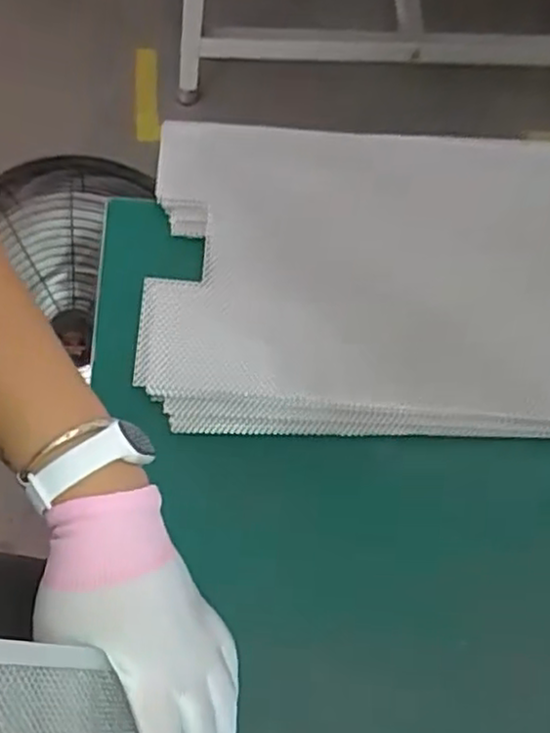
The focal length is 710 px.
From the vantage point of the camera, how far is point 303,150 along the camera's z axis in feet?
1.984

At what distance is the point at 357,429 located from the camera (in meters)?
0.497

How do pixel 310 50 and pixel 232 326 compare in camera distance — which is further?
pixel 310 50

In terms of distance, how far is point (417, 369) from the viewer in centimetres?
51.0

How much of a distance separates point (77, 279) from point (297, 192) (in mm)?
534

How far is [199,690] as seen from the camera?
1.131ft

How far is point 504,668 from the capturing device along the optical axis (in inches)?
16.99

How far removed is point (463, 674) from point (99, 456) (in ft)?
0.868

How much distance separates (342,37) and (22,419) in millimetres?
1447

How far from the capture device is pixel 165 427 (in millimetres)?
477

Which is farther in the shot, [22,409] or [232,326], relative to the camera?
[232,326]

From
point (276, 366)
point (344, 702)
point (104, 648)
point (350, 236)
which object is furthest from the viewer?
point (350, 236)

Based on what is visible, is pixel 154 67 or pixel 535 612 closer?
pixel 535 612

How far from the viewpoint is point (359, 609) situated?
0.435 m

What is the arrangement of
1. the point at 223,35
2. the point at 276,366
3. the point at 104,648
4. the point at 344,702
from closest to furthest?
the point at 104,648, the point at 344,702, the point at 276,366, the point at 223,35

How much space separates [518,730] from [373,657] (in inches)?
3.69

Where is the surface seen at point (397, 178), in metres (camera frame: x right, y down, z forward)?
(0.082, -0.128, 0.583)

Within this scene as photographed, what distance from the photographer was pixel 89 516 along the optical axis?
1.099 feet

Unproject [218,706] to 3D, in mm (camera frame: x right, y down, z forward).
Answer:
(-28, 183, 355)

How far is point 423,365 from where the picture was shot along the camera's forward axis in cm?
51.1

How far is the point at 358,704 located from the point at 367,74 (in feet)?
4.765

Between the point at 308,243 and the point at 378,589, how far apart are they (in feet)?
0.820

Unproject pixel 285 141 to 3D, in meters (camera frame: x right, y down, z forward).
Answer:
(0.002, -0.165, 0.611)
